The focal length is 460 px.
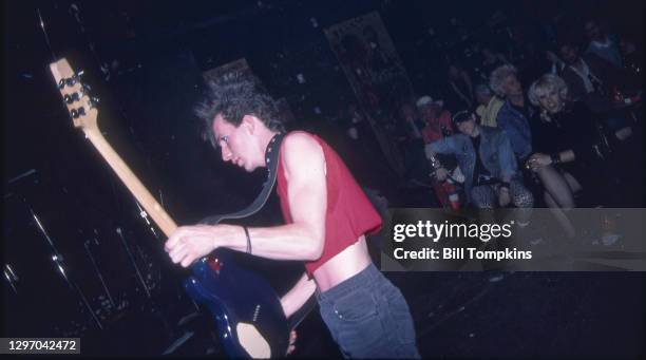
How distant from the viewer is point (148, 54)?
5.38 meters

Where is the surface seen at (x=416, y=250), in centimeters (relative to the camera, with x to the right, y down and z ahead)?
(110, 83, 544)

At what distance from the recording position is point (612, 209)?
4.52 meters

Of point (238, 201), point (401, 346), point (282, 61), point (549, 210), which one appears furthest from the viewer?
point (282, 61)

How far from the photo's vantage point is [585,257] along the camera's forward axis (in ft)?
14.1

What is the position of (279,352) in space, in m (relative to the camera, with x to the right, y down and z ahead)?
(-0.20, 0.79, 2.12)

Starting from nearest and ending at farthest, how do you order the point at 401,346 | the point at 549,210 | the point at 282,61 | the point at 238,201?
the point at 401,346 → the point at 549,210 → the point at 238,201 → the point at 282,61

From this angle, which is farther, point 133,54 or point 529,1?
point 529,1

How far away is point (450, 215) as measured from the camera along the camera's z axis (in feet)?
18.2

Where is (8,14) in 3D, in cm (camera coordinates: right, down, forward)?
(-312, -165, 461)

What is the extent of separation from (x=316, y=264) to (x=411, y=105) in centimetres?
594

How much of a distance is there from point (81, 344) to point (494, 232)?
4.49m

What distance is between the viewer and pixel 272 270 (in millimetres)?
5688

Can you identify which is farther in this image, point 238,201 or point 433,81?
point 433,81

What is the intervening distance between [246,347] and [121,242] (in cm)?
352

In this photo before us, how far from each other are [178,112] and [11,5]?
1885 millimetres

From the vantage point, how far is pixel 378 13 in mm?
7543

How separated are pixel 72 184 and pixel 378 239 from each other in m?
3.30

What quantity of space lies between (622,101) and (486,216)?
1.87 m

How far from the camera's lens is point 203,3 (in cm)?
621

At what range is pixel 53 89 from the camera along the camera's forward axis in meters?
4.81

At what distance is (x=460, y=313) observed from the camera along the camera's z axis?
13.5 ft

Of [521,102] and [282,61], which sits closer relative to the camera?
[521,102]
